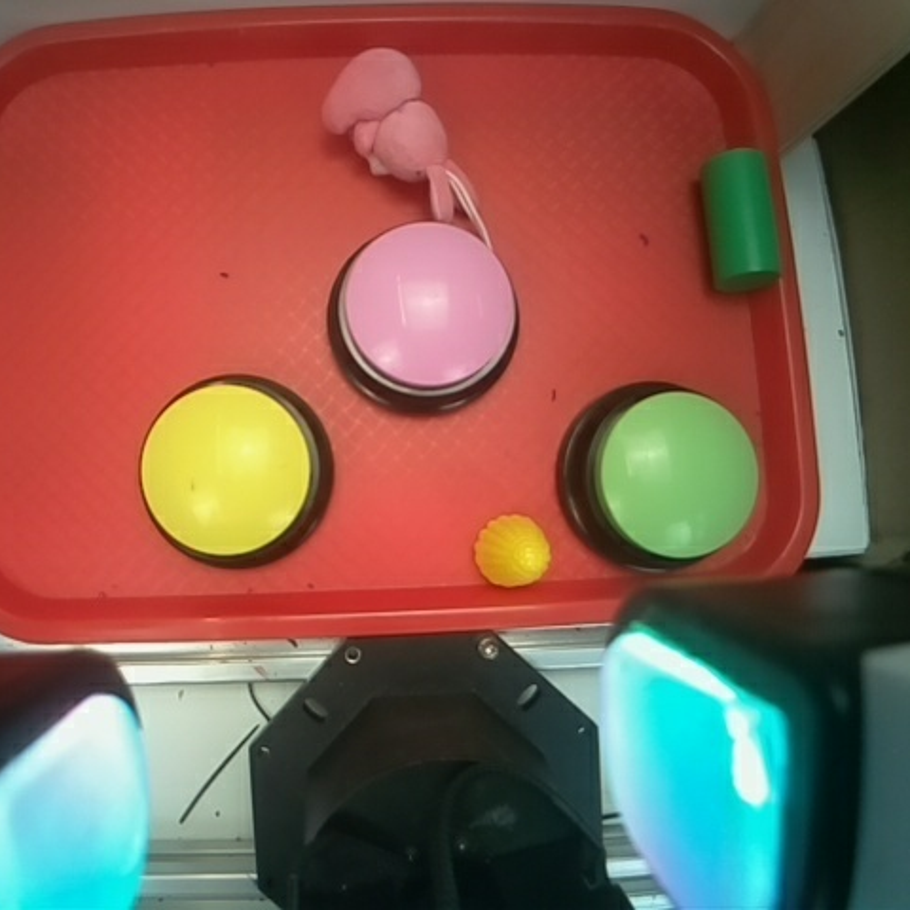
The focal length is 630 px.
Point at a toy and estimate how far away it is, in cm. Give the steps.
Position in the image: (389, 122)
Edge pixels: (344, 71), (475, 197)
Span in pixels = sqrt((475 - 344)^2 + (197 - 71)^2) = 182 px
Physical span ≈ 7.9 cm
Distance from the camera = focal length * physical span / span in pixels = 630 * 7.9 / 182 = 27.3 cm
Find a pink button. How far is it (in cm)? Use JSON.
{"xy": [425, 313], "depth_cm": 26.5}
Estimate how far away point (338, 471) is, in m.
0.29
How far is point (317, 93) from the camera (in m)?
0.30
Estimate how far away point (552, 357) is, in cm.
29.7
